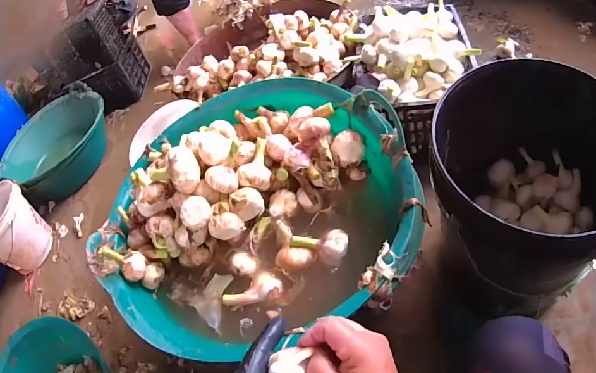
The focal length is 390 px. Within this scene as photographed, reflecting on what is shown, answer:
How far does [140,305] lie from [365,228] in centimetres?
39.1

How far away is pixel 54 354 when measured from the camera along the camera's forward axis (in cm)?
86.0

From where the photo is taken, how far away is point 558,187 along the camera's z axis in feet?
2.06

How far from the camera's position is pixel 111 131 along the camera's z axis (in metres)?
1.54

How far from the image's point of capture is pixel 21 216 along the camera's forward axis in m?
1.08

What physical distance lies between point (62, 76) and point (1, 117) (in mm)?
374

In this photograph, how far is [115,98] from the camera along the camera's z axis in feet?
5.11

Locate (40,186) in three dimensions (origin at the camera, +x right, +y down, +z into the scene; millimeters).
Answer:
(-999, 5, 1259)

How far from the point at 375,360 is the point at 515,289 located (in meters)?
0.34

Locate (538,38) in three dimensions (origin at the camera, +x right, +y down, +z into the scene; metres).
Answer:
(0.861, -0.536, 1.135)

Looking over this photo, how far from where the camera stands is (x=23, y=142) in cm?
142.2

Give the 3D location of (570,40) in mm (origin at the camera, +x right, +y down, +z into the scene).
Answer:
(1001, -542, 1105)

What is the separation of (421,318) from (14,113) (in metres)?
1.95

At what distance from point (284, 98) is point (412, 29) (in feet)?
1.42

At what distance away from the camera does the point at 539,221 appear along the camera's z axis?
2.066 feet

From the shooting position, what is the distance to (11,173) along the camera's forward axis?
132.4 centimetres

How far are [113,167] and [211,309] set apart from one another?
40.37 inches

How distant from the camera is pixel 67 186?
135.5cm
